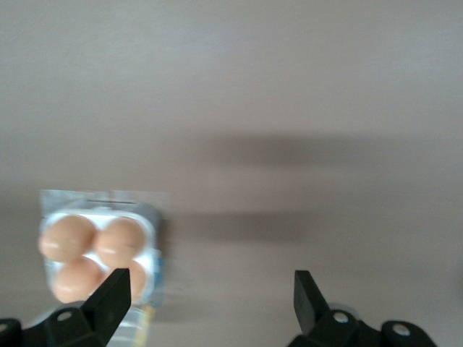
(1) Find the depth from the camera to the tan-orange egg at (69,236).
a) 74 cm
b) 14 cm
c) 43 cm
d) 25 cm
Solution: d) 25 cm
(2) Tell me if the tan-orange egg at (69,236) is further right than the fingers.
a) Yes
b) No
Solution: b) No
